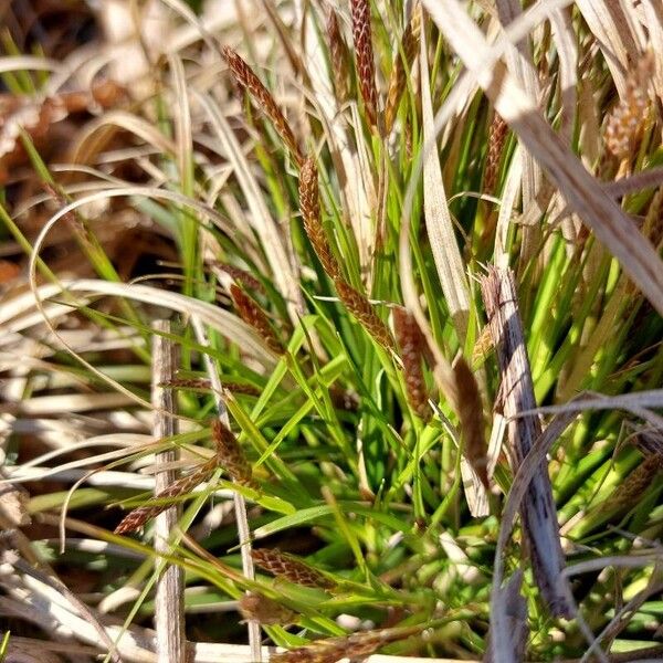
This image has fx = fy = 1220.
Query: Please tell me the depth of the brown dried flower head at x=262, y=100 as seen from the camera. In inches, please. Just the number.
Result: 5.9
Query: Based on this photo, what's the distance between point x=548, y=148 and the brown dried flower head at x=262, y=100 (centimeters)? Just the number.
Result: 3.8
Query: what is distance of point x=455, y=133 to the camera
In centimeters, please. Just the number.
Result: 17.9
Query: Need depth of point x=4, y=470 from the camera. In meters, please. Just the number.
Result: 0.188
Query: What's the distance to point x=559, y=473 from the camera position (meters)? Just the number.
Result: 0.178
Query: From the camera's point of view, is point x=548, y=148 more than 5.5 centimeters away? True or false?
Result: True
